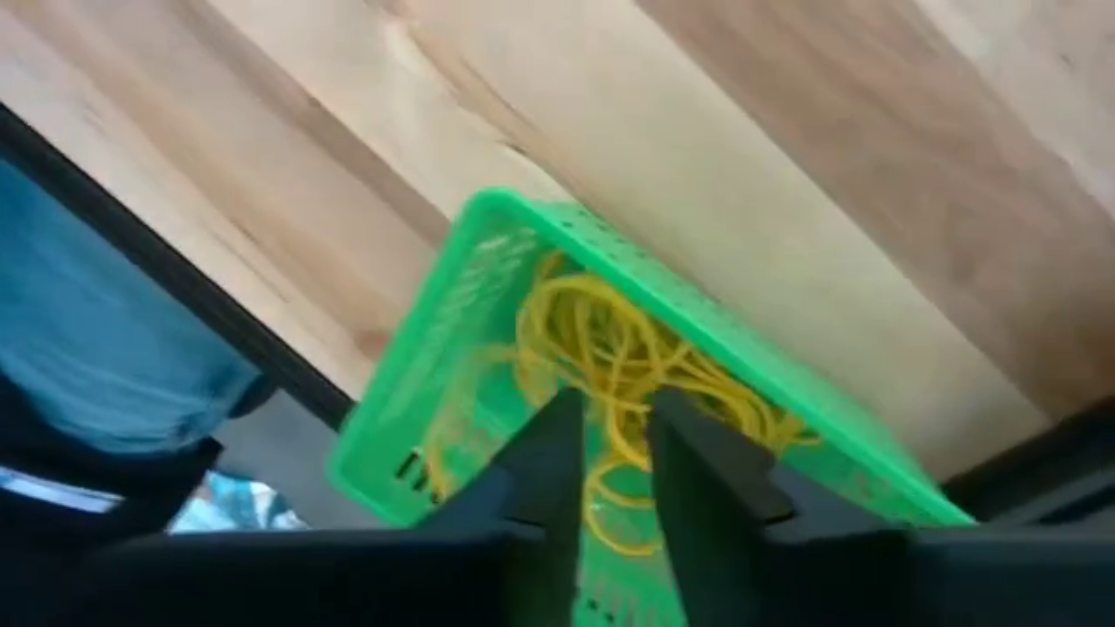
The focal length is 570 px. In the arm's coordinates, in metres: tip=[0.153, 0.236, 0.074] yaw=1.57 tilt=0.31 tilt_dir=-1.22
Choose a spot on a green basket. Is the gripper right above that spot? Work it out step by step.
Green basket: pixel (436, 418)
Spot straight below the gripper: (672, 275)
Gap right in the picture ≈ -0.077 m
Gap up in the picture ≈ -0.060 m
Picture right, in the arm's axes = (cos(yaw), sin(yaw)) = (cos(1.57), sin(1.57)) = (0.001, 1.000)
Picture up, in the arm's axes = (-sin(yaw), cos(yaw)) = (-1.000, 0.001)
Move = gap right · picture right + gap up · picture up = -0.077 · (0.001, 1.000) + (-0.060) · (-1.000, 0.001) = (0.060, -0.077) m
New position = tip + move = (0.153, 0.236) + (0.060, -0.077) = (0.213, 0.159) m
Length of the move = √(0.060² + (-0.077)²) = 0.098 m
Lined up (within 0.02 m)? 0.098 ≥ 0.02, so no
